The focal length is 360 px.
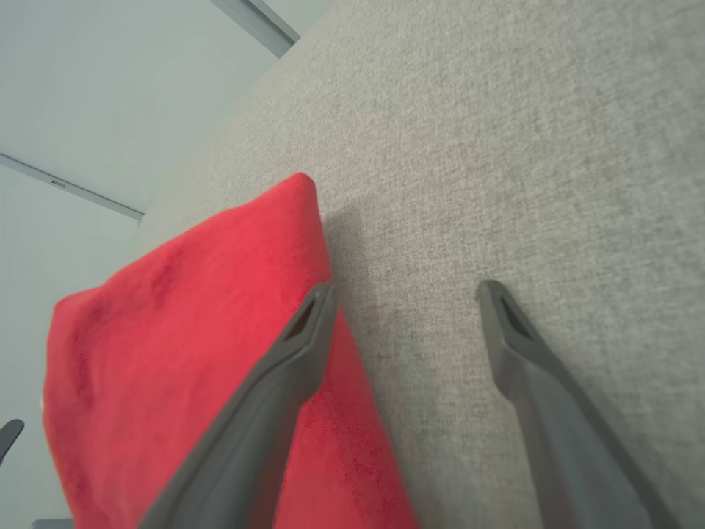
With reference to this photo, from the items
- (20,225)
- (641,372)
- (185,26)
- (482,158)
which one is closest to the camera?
(641,372)

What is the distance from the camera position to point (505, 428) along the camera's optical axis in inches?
3.21

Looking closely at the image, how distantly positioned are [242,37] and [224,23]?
0.035m

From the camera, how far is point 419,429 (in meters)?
0.098

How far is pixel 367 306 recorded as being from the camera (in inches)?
4.80

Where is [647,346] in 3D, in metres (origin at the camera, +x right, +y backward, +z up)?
(0.058, -0.065, -0.016)

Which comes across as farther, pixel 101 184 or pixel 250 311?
pixel 101 184

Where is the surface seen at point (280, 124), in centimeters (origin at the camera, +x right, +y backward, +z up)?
(-4.4, -22.6, 8.5)

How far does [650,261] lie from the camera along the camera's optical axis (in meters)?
0.067

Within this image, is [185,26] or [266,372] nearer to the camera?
[266,372]

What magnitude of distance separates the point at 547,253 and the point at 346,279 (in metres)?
0.070

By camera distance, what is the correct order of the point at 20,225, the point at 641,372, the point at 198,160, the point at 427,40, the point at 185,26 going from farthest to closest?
the point at 20,225 → the point at 185,26 → the point at 198,160 → the point at 427,40 → the point at 641,372

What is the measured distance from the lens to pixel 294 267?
0.120m

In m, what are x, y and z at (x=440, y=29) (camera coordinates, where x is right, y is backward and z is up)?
(0.034, -0.137, 0.092)

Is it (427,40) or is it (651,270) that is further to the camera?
(427,40)

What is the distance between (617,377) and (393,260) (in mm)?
70

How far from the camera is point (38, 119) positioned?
3.034 feet

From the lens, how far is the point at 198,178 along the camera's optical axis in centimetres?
33.1

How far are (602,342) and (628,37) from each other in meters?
0.077

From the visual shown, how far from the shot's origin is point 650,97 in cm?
7.5

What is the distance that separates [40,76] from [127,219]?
529 millimetres

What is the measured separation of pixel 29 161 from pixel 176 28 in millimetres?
725

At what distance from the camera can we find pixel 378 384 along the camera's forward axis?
0.111m
